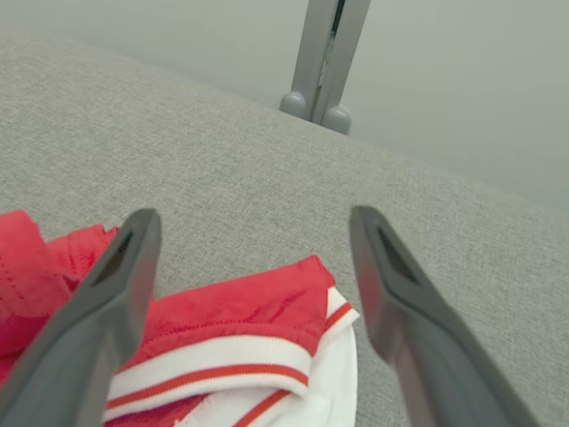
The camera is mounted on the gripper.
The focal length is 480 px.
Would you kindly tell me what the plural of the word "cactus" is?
The plural of "cactus" is "cacti" or "cactuses".

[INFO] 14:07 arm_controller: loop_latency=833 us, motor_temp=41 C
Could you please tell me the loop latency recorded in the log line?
833 us

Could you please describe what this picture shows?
A red and white striped piece of fabric lies on a grey textured surface between two blurry gripper fingers, with a pale wall and grey metal uprights behind.

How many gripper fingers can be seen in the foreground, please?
Two fingers

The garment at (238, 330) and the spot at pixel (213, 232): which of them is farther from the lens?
The spot at pixel (213, 232).

